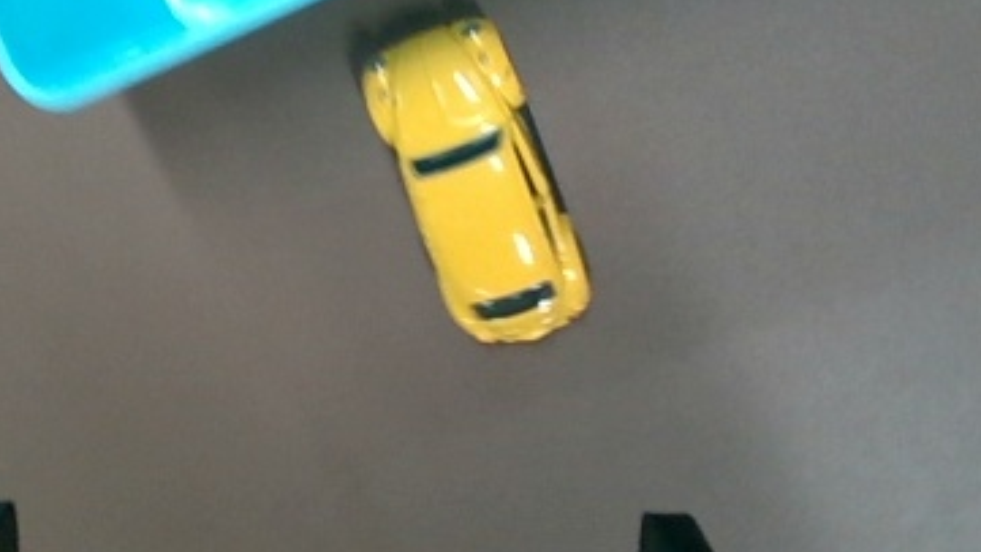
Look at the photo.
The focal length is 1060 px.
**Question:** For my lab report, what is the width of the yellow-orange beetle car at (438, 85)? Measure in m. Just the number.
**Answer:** 0.044

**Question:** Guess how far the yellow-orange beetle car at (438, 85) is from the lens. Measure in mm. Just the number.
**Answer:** 322

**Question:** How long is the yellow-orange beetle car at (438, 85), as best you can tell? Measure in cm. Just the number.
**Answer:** 10.4

